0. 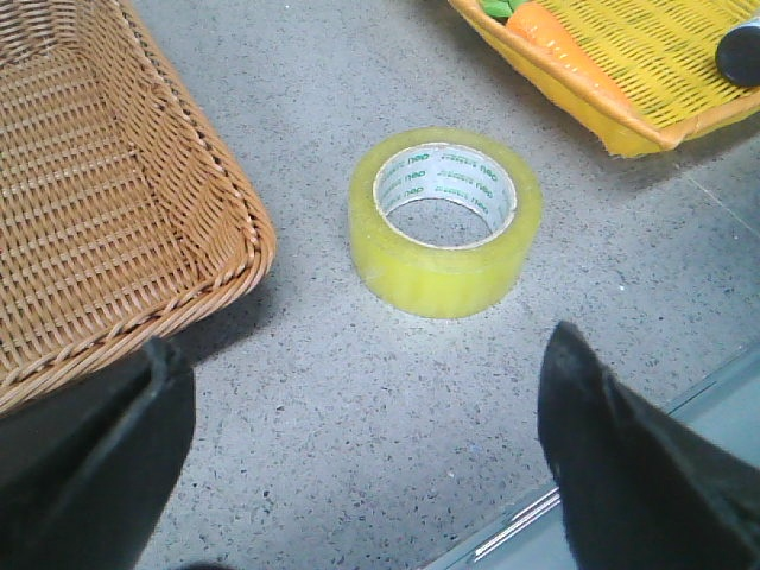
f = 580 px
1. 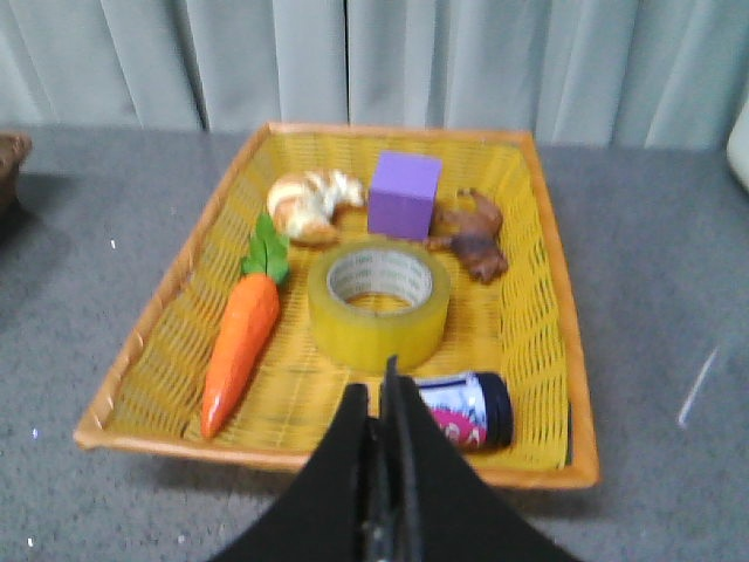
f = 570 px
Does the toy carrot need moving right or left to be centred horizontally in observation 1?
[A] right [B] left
[A]
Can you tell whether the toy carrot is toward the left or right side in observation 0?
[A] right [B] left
[A]
